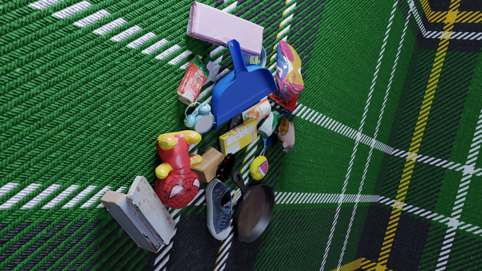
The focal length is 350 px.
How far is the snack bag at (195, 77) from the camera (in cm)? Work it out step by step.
Endpoints: (206, 55), (183, 103)
Physical size ≈ 14.7 cm
Apparent size = √((206 - 183)² + (103 - 55)²) = 53 px
Distance = focal length × physical size / apparent size = 350 × 14.7 / 53 = 97.1 cm
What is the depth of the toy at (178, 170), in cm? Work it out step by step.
Endpoints: (180, 131), (176, 209)
Physical size ≈ 21.0 cm
Apparent size = √((180 - 176)² + (209 - 131)²) = 78 px
Distance = focal length × physical size / apparent size = 350 × 21.0 / 78 = 94.2 cm
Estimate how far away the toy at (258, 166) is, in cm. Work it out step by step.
Endpoints: (258, 155), (258, 180)
Physical size ≈ 9.1 cm
Apparent size = 180 - 155 = 25 px
Distance = focal length × physical size / apparent size = 350 × 9.1 / 25 = 127.4 cm
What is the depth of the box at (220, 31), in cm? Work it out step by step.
Endpoints: (188, 17), (262, 40)
Physical size ≈ 21.5 cm
Apparent size = √((262 - 188)² + (40 - 17)²) = 77 px
Distance = focal length × physical size / apparent size = 350 × 21.5 / 77 = 97.7 cm
